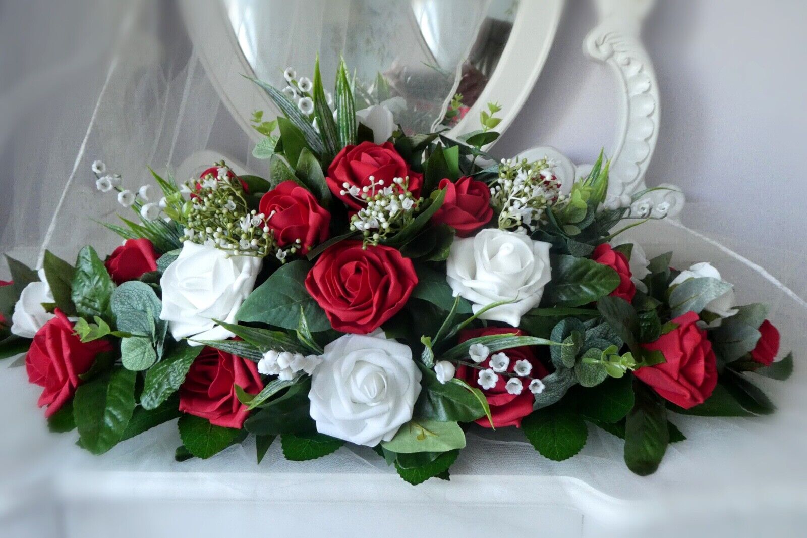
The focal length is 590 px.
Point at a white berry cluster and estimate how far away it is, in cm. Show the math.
Position in the image: (493, 371)
Edge pixels: (438, 362), (542, 381)
Apparent size = √((542 - 438)² + (381 - 362)²) = 106 px
Physical size ≈ 7.5 cm
Depth = focal length × physical size / apparent size = 590 × 7.5 / 106 = 41.7 cm
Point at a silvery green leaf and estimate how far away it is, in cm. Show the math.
Position in the image: (696, 295)
Edge pixels: (670, 306), (727, 282)
Apparent size = √((727 - 670)² + (306 - 282)²) = 62 px
Physical size ≈ 5.1 cm
Depth = focal length × physical size / apparent size = 590 × 5.1 / 62 = 48.5 cm
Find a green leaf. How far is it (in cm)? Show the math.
Position in the image: (493, 345)
Edge pixels: (441, 355), (555, 342)
Apparent size = √((555 - 441)² + (355 - 342)²) = 115 px
Physical size ≈ 8.2 cm
Depth = focal length × physical size / apparent size = 590 × 8.2 / 115 = 42.1 cm
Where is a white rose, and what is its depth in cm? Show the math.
Position in the image: (364, 388)
Edge pixels: (326, 434), (401, 343)
Apparent size = √((401 - 326)² + (434 - 343)²) = 118 px
Physical size ≈ 8.3 cm
Depth = focal length × physical size / apparent size = 590 × 8.3 / 118 = 41.5 cm
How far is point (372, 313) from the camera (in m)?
0.404
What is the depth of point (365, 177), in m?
0.447
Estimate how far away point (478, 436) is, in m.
0.478
